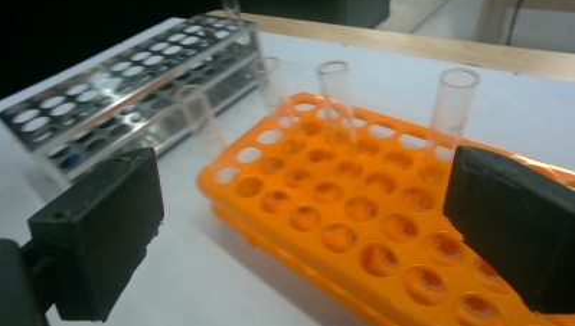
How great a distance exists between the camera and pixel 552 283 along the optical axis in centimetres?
6.4

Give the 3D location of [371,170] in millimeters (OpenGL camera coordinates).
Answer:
(51, -5, -194)

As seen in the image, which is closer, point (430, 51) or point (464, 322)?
point (464, 322)

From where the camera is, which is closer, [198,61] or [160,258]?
[160,258]

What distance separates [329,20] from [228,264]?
157.1 cm

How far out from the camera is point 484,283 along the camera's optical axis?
5.41 inches

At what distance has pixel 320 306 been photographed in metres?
0.188

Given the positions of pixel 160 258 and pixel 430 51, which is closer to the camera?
pixel 160 258

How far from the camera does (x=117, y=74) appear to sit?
295mm

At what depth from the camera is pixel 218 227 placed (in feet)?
0.792

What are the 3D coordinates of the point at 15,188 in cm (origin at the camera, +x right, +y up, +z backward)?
(-27.8, -2.6, -31.1)

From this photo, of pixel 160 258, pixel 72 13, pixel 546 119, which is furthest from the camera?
pixel 72 13

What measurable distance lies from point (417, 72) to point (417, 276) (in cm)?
27.4

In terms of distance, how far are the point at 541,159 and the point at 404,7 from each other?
2348 mm

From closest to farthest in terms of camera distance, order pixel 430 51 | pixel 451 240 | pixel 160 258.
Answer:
pixel 451 240, pixel 160 258, pixel 430 51

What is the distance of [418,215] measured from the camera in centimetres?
16.6

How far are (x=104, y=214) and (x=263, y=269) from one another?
0.159 meters

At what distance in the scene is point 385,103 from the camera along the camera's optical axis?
32.3 centimetres

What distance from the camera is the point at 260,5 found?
1.361m

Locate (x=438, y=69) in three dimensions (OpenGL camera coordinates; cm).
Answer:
(16.8, 10.3, -35.1)

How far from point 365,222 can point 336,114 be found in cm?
6.0

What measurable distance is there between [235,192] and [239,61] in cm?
19.7

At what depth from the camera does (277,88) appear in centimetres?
17.8
